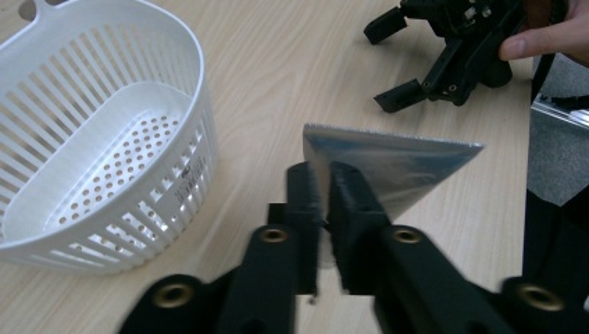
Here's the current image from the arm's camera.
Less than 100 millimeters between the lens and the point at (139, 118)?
No
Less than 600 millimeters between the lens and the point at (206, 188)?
Yes
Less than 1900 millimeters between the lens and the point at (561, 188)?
Yes
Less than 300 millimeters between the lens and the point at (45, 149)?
Yes
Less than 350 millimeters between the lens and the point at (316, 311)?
Yes
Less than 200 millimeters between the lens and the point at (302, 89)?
No
